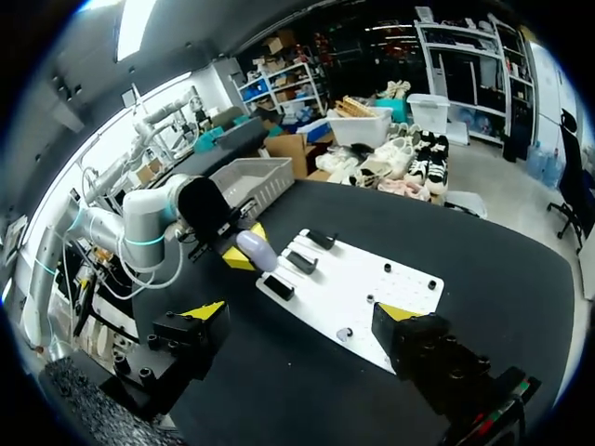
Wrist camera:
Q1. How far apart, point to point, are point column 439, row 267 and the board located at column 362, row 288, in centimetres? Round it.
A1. I'd say 14 centimetres.

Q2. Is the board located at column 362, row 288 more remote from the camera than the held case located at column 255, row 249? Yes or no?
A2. yes

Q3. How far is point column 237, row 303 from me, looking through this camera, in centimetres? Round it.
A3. Roughly 35 centimetres.

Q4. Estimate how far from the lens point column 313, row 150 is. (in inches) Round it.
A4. It's 71 inches away.

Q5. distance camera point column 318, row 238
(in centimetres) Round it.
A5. Depth: 36 centimetres.

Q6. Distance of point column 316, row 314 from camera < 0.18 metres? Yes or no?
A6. no

